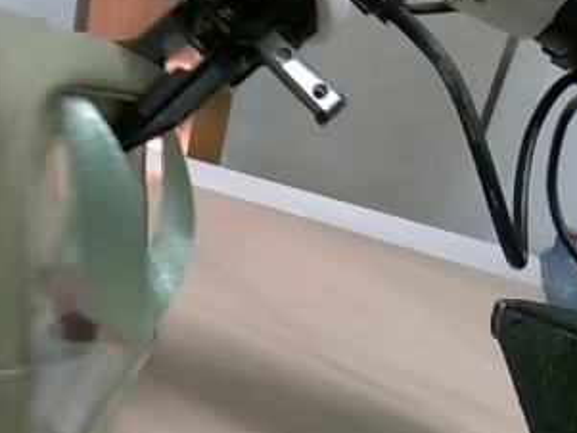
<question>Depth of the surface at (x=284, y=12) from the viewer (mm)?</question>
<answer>~303 mm</answer>
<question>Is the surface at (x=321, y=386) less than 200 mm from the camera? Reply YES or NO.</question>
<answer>NO</answer>
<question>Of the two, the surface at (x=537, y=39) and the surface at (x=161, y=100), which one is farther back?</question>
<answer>The surface at (x=537, y=39)</answer>
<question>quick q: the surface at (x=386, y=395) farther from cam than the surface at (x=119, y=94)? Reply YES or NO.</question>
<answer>YES</answer>
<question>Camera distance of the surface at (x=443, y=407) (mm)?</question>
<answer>~465 mm</answer>
